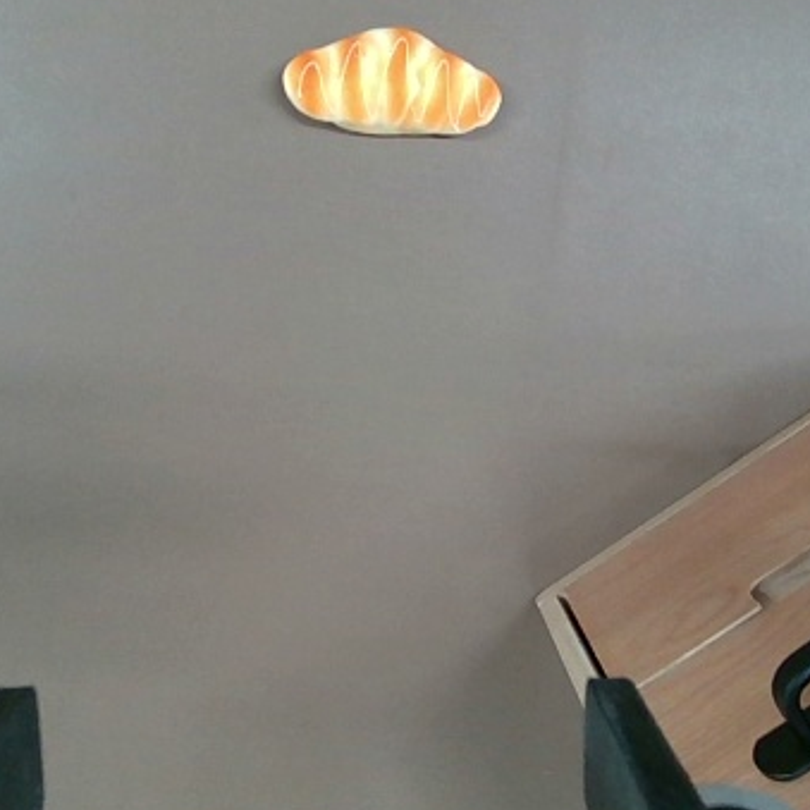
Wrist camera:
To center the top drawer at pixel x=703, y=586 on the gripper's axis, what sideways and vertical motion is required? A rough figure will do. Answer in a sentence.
To line the gripper up with the top drawer at pixel x=703, y=586 in its own frame, it should move 199 millimetres right and 134 millimetres down.
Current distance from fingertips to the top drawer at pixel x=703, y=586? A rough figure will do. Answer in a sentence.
Measured at the fingertips, my distance to the top drawer at pixel x=703, y=586 is 414 millimetres.
